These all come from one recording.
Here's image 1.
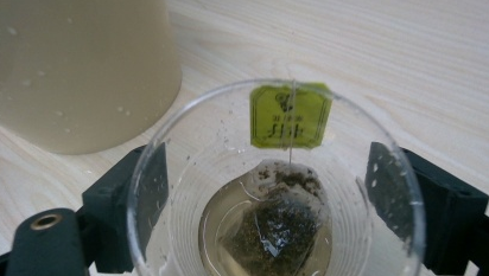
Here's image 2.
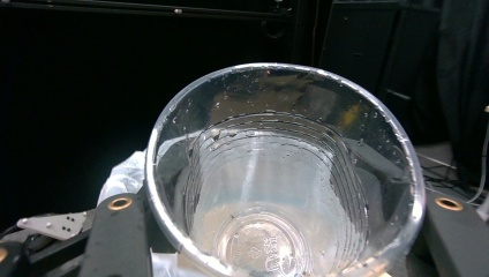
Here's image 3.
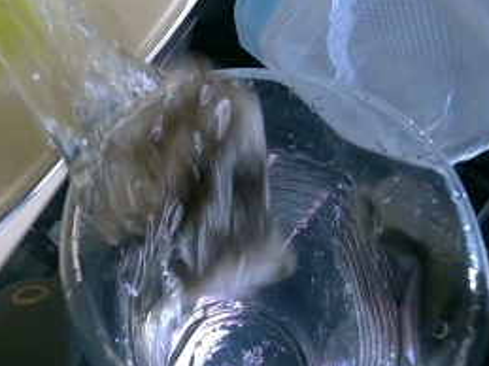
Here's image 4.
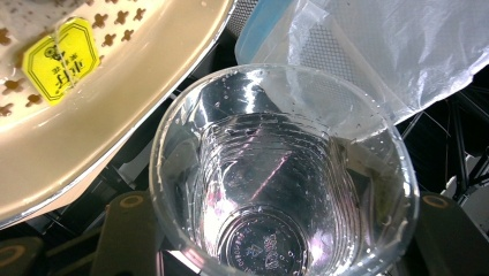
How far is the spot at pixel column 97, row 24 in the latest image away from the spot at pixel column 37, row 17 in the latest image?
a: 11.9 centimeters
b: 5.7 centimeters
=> b
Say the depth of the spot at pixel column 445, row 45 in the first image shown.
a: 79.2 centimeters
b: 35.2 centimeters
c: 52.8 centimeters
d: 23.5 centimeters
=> d
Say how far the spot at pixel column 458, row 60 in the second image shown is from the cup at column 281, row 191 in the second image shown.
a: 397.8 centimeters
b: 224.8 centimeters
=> b
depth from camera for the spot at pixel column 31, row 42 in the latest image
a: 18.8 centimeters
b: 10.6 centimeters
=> a
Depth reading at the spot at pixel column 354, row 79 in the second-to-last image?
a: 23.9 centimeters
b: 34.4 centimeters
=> a
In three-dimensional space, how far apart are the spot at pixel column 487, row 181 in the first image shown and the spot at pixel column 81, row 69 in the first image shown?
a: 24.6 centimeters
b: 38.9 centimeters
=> a
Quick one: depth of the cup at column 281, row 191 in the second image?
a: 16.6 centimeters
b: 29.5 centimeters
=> a
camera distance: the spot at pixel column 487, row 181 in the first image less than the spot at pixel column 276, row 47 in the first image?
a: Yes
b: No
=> a
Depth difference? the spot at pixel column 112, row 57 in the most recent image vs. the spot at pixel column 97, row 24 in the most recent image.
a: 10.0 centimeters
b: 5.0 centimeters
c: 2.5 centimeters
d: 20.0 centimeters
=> b
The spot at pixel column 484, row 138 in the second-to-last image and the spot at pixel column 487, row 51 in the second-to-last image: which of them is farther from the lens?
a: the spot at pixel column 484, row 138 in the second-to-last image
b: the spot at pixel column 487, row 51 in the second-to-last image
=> a
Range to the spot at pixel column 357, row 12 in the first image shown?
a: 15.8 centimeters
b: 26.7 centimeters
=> b
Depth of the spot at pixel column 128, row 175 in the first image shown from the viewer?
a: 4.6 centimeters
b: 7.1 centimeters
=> b
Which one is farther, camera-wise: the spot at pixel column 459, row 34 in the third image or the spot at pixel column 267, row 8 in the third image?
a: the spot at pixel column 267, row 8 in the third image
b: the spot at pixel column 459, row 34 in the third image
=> a
